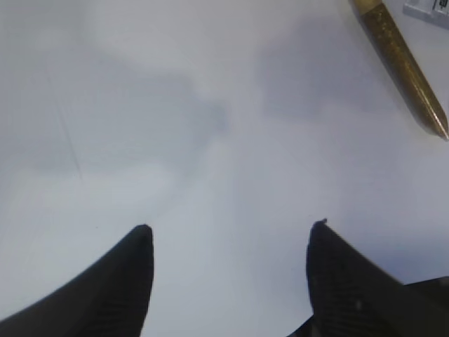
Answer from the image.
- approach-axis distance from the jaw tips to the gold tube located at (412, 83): 123 mm
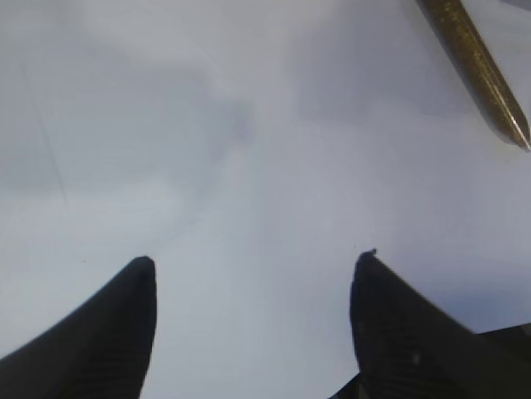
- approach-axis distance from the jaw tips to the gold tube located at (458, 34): 127 mm
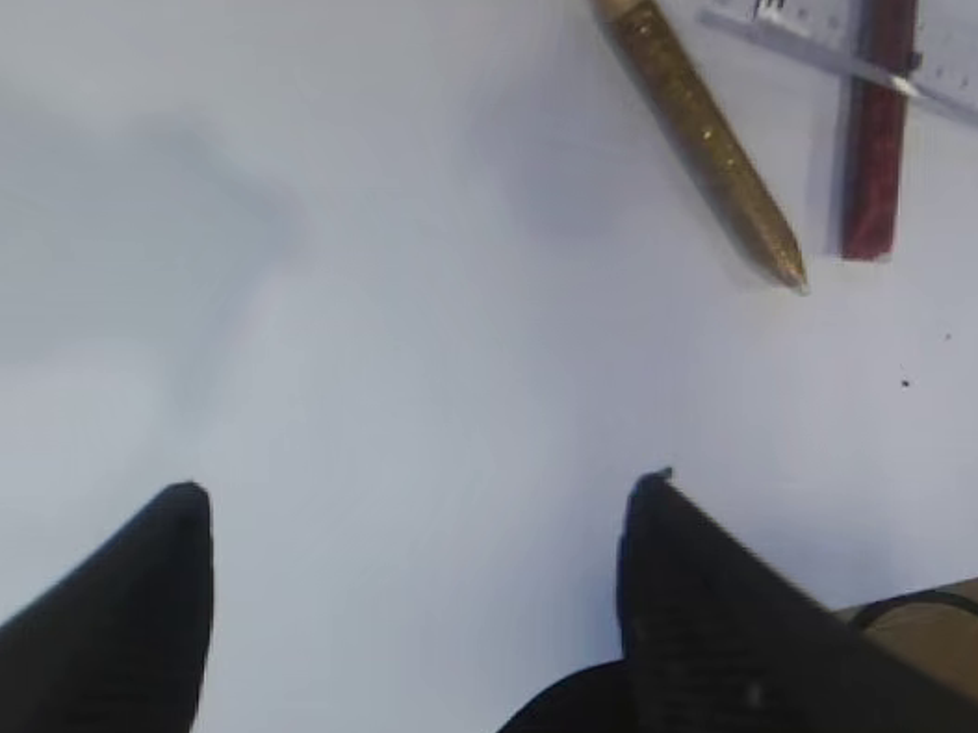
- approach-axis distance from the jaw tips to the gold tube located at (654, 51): 170 mm
